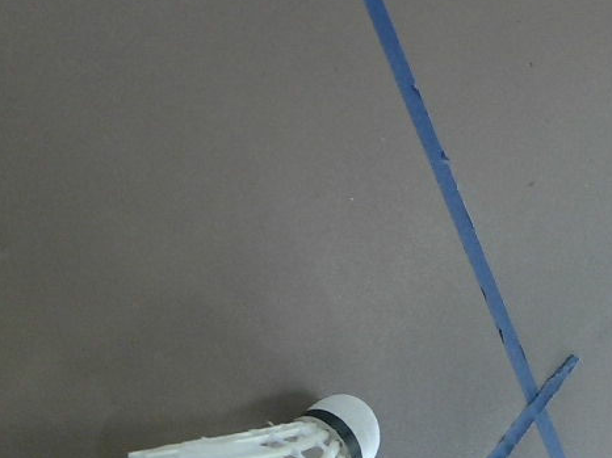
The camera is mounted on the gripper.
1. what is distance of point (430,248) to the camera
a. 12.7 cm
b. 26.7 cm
b. 26.7 cm
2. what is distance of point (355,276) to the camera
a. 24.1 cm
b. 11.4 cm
a. 24.1 cm
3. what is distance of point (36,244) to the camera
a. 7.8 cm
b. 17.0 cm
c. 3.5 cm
b. 17.0 cm
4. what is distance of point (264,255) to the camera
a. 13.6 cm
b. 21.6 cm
b. 21.6 cm
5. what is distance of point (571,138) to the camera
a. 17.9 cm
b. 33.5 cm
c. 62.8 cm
b. 33.5 cm
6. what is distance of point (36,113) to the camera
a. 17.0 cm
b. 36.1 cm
a. 17.0 cm
